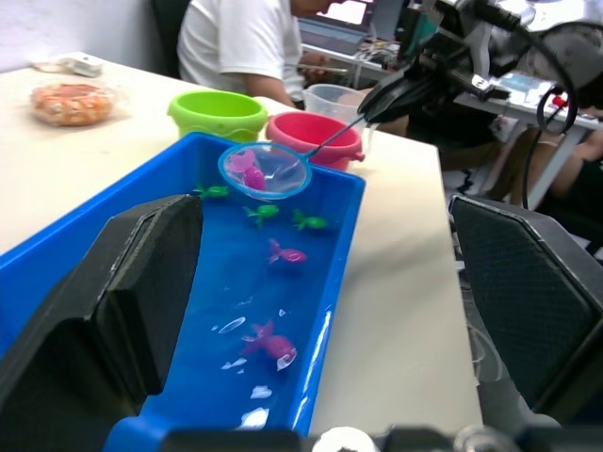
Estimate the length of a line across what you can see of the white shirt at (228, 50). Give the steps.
True span ≈ 35.6 cm
Edges: (179, 50), (301, 50)
Span in pixels = 301 - 179 = 122 px
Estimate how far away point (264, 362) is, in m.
0.254
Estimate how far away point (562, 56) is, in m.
0.321
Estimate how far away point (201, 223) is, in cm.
9.7
